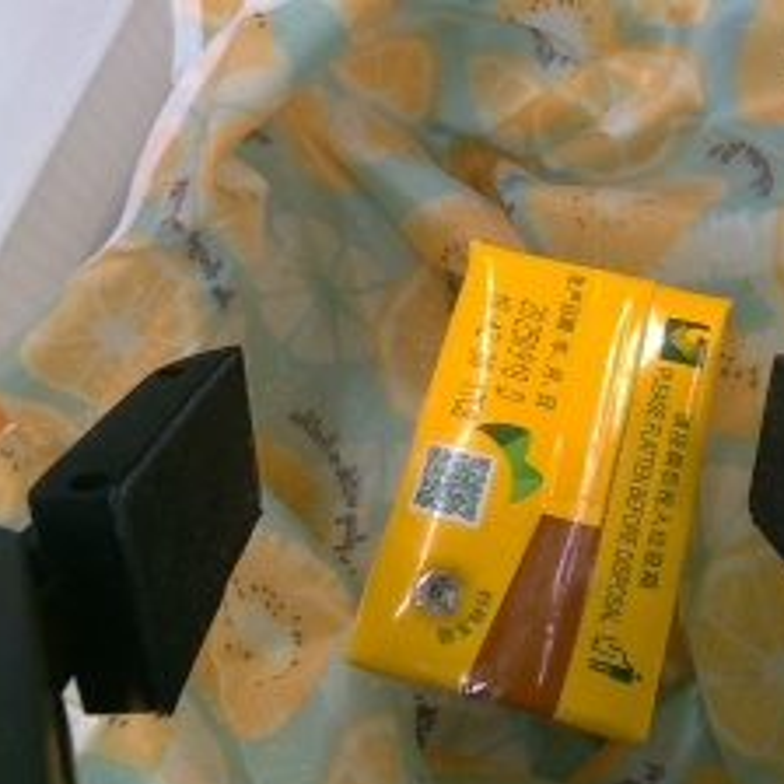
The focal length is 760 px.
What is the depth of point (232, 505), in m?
0.101
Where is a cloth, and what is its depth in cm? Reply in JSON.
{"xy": [740, 148], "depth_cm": 17.8}
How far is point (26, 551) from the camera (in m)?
0.074
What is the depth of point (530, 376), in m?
0.107
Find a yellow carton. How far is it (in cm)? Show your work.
Pixel: (519, 600)
Opposite edges: (495, 696), (614, 275)
Size in pixels = √((614 - 495)² + (696 - 275)²) = 437 px
True size ≈ 6.1 cm
Depth = focal length · true size / size in pixels = 760 · 6.1 / 437 = 10.6 cm
